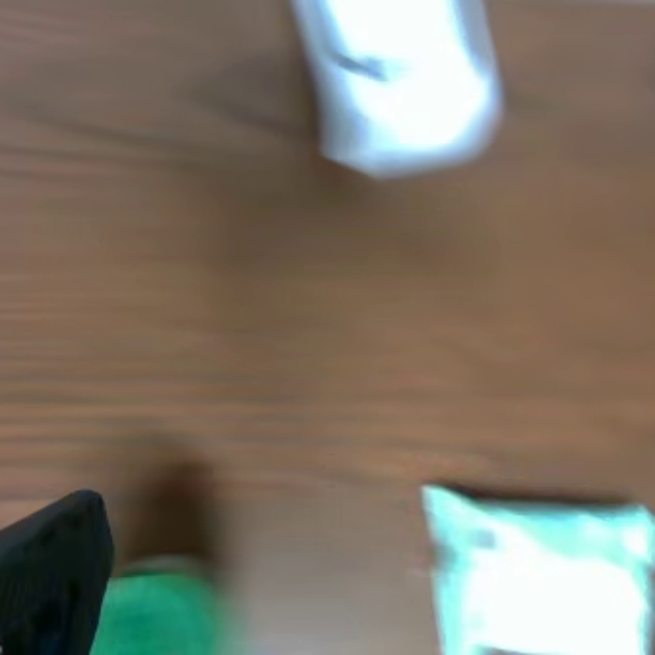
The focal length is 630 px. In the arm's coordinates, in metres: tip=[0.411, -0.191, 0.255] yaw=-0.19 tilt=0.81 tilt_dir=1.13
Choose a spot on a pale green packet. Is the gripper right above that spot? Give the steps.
Pale green packet: at (547, 564)
Spot straight below the gripper: (279, 516)
Offset right in the picture: about 0.141 m
Offset up in the picture: about -0.025 m
Picture right, in the arm's axes = (cos(yaw), sin(yaw)) = (cos(-0.19), sin(-0.19)) = (0.982, -0.189)
Picture up, in the arm's axes = (-sin(yaw), cos(yaw)) = (0.189, 0.982)
Move = offset right * picture right + offset up * picture up = 0.141 * (0.982, -0.189) + (-0.025) * (0.189, 0.982) = (0.134, -0.051) m
New position = tip + move = (0.411, -0.191) + (0.134, -0.051) = (0.545, -0.242) m
Length of the move = sqrt(0.134^2 + (-0.051)^2) = 0.143 m
Lined up (within 0.02 m)? 0.143 >= 0.02, so no
